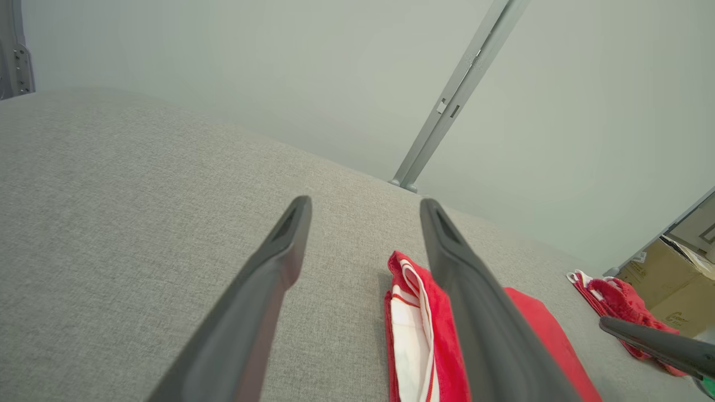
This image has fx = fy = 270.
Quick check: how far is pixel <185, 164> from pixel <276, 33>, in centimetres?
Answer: 40.1 centimetres
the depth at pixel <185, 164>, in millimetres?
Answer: 278 millimetres
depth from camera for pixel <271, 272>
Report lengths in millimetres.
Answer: 76 millimetres
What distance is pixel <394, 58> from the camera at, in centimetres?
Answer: 59.2 centimetres
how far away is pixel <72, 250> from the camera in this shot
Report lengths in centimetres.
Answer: 17.1 centimetres
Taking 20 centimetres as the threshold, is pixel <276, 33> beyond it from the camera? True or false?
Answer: True
